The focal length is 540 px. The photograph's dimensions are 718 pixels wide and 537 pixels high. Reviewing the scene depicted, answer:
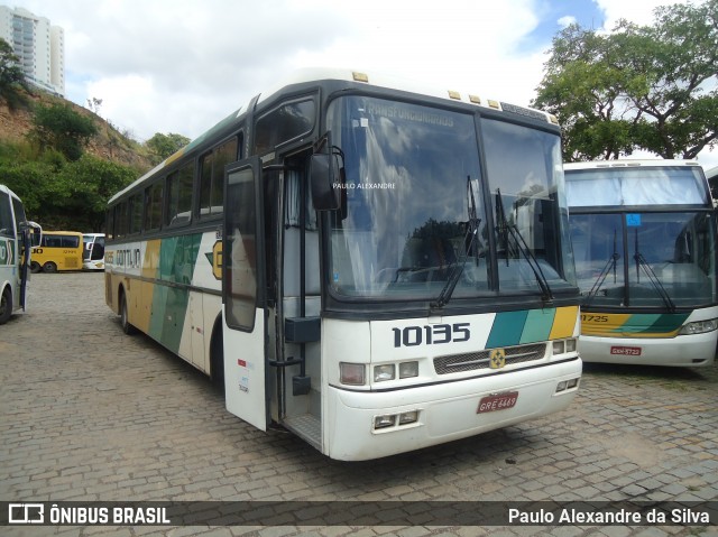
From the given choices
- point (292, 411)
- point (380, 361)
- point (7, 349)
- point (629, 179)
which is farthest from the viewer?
point (7, 349)

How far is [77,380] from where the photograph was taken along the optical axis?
24.5 feet

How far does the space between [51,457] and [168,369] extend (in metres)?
3.53

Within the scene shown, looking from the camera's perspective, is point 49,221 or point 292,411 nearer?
point 292,411

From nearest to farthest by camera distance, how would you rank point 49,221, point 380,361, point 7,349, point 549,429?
point 380,361
point 549,429
point 7,349
point 49,221

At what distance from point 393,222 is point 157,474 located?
2.80 m

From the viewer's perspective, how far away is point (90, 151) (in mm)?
64188

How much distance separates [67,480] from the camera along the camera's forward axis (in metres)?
4.26

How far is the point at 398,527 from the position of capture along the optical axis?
3.52 m

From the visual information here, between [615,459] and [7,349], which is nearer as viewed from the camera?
[615,459]

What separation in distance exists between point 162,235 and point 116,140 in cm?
7547

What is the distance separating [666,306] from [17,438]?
7887mm

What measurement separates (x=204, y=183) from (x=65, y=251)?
106 ft

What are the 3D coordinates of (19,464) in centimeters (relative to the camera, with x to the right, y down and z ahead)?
(-290, 168, 457)

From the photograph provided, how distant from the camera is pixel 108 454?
15.7ft

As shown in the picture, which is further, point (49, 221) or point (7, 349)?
point (49, 221)

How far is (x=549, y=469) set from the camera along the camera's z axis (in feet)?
14.7

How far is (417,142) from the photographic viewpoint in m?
4.04

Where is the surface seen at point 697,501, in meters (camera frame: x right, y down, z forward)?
(2.48, 1.71, 3.92)

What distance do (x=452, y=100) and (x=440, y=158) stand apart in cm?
54

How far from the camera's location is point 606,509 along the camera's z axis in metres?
3.79

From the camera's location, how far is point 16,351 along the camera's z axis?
9.56m

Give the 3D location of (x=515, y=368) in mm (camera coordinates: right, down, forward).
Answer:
(1243, 793, 4254)
